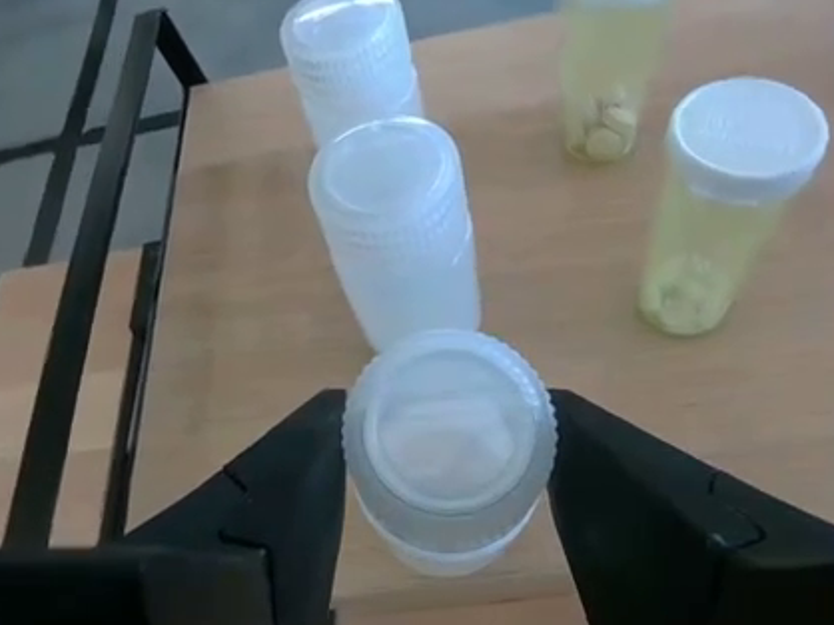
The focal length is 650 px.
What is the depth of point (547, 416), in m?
0.094
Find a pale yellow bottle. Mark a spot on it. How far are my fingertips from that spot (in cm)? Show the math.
Where the fingertips would meet: at (442, 426), depth ≈ 11.0 cm
Pale yellow bottle: at (747, 138), depth ≈ 11.9 cm
Forward = object depth − fingertip depth = 11.9 − 11.0 = 0.9 cm
Right of the fingertips ≈ 5.8 cm
Down from the fingertips ≈ -5.2 cm
Straight-line distance = √(forward² + right² + down²) = √(0.9² + 5.8² + (-5.2)²) = 7.8 cm
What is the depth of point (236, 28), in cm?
201.8
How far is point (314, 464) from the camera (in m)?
0.078
